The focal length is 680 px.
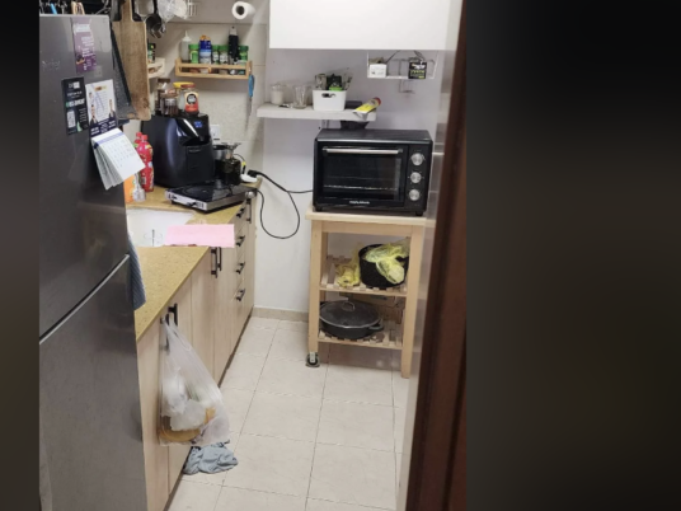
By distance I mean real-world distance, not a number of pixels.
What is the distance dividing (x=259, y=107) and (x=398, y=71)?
28.1 inches

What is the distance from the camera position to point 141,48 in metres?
2.39

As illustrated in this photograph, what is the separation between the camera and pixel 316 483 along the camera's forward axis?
2.45 m

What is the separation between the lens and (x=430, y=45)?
3105 millimetres

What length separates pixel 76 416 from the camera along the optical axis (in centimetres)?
125

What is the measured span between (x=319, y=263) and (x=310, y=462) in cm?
96

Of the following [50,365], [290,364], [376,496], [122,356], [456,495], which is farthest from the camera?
[290,364]

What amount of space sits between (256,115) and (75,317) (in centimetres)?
239

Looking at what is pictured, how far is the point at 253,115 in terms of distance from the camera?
350 centimetres

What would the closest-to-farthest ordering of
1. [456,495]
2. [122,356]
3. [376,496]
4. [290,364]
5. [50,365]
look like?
[456,495] → [50,365] → [122,356] → [376,496] → [290,364]

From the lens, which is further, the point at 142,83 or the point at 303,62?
the point at 303,62

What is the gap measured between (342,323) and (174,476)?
126 centimetres

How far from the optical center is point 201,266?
99.6 inches

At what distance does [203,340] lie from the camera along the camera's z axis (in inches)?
104

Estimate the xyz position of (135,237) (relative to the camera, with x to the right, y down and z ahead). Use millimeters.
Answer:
(-873, -77, 2822)

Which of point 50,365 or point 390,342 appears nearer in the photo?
point 50,365

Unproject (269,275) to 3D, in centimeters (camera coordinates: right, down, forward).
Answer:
(-39, 11, 371)

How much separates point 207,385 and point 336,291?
1513 mm

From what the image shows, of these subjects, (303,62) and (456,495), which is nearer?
(456,495)

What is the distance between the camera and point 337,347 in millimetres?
3473

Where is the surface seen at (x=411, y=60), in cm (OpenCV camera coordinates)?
(33, -92, 322)

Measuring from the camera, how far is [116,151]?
1349mm

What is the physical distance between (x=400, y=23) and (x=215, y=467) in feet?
6.63
